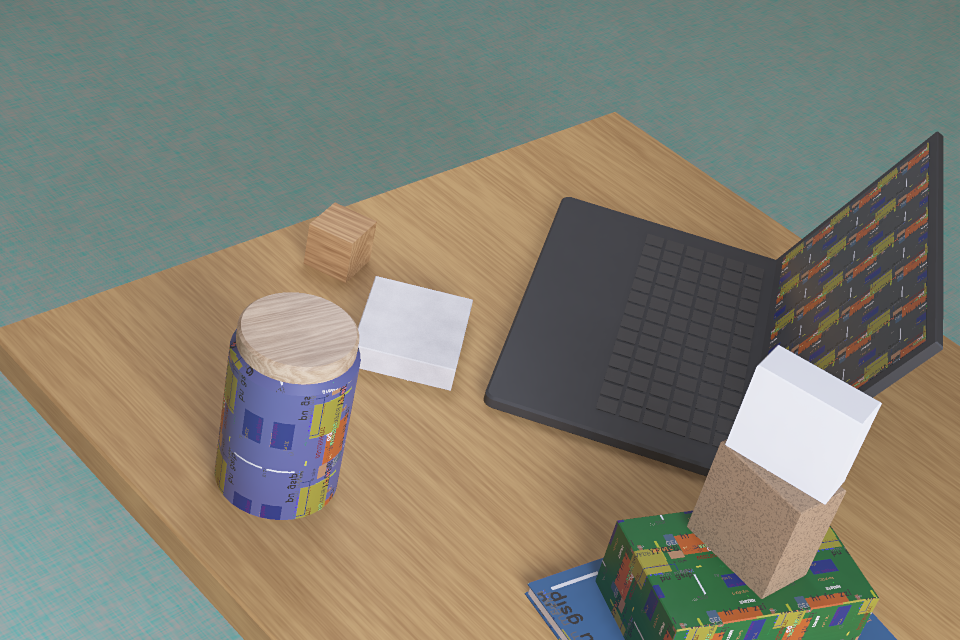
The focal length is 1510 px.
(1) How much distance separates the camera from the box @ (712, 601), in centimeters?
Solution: 96.6
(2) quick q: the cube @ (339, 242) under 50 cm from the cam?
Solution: no
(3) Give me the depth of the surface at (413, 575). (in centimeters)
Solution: 103.1
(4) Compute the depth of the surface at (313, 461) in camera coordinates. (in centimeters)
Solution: 101.3
